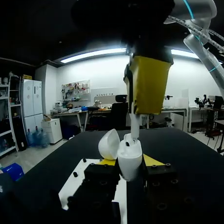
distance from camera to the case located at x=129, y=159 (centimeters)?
Looks like 9.2 centimeters.
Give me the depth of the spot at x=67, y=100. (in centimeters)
The camera is 342.7 centimeters from the spot at x=67, y=100.
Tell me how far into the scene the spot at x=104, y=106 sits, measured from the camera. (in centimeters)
The depth is 310.7 centimeters.
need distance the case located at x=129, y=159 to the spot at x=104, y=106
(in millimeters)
I'd say 3032 millimeters.
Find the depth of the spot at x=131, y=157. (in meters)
That's 0.093 meters.
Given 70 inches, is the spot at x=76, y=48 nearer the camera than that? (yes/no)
No.
